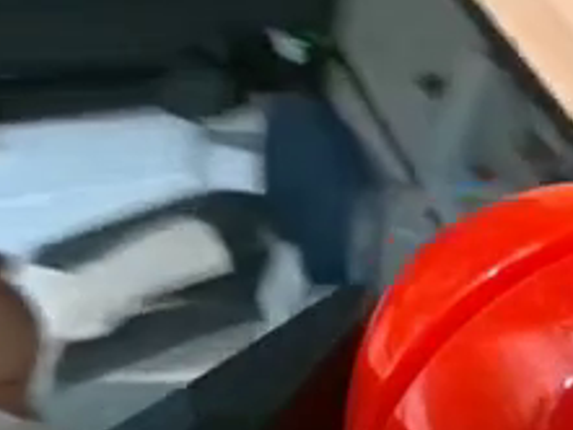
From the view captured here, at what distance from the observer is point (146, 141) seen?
9.784 feet

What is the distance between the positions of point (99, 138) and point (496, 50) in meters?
2.483

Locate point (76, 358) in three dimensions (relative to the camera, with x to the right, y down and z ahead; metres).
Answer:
(-0.422, 0.301, 1.970)

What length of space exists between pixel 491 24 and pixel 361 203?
1.246 m

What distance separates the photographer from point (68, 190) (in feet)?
9.660

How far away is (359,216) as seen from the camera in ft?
6.103

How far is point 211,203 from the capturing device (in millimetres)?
2258

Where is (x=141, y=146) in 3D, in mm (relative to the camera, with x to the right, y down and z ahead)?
(-453, -230, 2980)

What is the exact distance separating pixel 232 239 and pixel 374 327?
2038 mm

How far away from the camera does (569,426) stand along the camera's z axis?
0.233 ft

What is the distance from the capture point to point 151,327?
1.972 metres

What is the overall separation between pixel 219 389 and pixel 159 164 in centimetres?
291.7

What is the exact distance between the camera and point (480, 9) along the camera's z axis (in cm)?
61.9

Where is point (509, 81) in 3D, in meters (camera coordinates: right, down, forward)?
(0.161, -0.098, 0.596)

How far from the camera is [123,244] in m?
2.152

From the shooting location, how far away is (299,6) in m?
0.916

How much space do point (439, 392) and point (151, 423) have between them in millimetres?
24

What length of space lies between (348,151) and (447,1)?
1184mm
